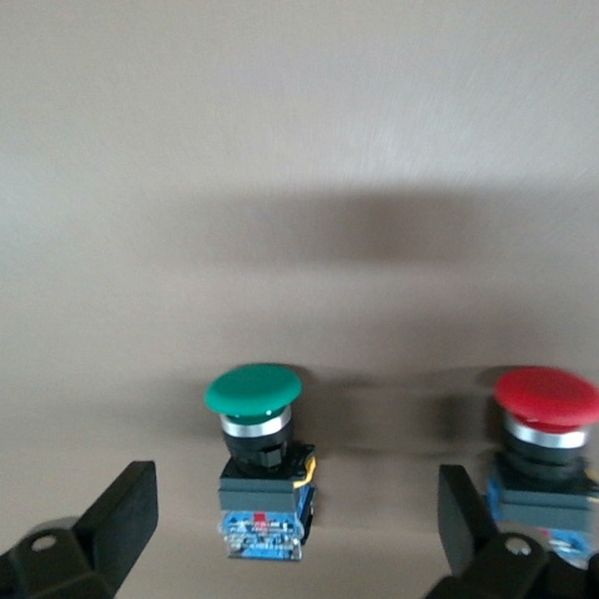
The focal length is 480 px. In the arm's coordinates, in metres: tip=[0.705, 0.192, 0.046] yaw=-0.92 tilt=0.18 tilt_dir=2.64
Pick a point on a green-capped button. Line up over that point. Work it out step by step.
Green-capped button: at (257, 457)
Where the gripper would land: (328, 411)
Error right in the picture ≈ -0.024 m
Error up in the picture ≈ -0.009 m
Picture right, in the arm's axes = (cos(yaw), sin(yaw)) = (cos(-0.92), sin(-0.92)) = (0.606, -0.796)
Picture up, in the arm's axes = (-sin(yaw), cos(yaw)) = (0.796, 0.606)
Move = error right × picture right + error up × picture up = -0.024 × (0.606, -0.796) + (-0.009) × (0.796, 0.606) = (-0.022, 0.014) m
Target = tip + move = (0.705, 0.192) + (-0.022, 0.014) = (0.683, 0.206) m
Distance to move = √((-0.022)² + 0.014²) = 0.026 m
Lined up to begin with (within 0.02 m)? 0.026 ≥ 0.02, so no
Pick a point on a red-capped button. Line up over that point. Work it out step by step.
Red-capped button: at (549, 426)
Where the gripper would land: (328, 411)
Error right in the picture ≈ 0.086 m
Error up in the picture ≈ 0.011 m, ignoring height (the point only appears below the landing spot because of the viewpoint)
Picture right, in the arm's axes = (cos(yaw), sin(yaw)) = (cos(-0.92), sin(-0.92)) = (0.606, -0.796)
Picture up, in the arm's axes = (-sin(yaw), cos(yaw)) = (0.796, 0.606)
Move = error right × picture right + error up × picture up = 0.086 × (0.606, -0.796) + 0.011 × (0.796, 0.606) = (0.061, -0.062) m
Target = tip + move = (0.705, 0.192) + (0.061, -0.062) = (0.766, 0.130) m
Distance to move = √(0.061² + (-0.062)²) = 0.087 m
Lined up to begin with (within 0.02 m)? 0.087 ≥ 0.02, so no
